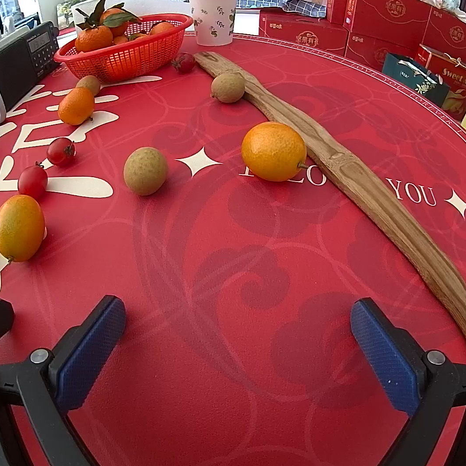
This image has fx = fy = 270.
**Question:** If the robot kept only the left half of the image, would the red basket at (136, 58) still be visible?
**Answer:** yes

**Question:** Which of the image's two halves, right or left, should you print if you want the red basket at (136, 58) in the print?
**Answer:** left

